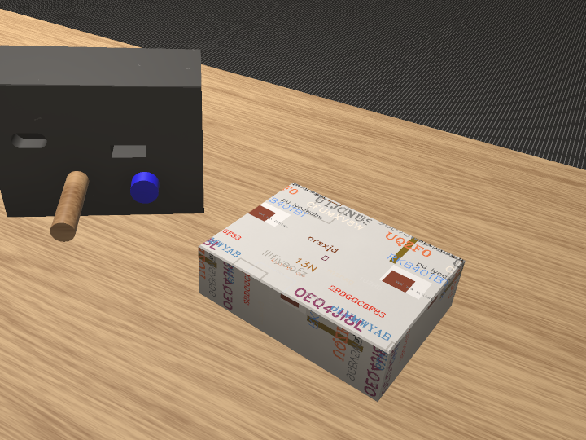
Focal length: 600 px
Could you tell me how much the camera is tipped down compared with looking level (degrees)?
36°.

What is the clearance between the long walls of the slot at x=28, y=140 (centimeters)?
0.9 cm.

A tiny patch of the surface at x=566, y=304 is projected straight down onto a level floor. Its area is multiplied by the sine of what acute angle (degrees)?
90°.

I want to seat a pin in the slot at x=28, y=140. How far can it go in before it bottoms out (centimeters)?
1.1 cm.

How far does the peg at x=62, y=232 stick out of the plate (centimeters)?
5.1 cm.

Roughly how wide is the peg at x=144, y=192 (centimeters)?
1.6 cm.

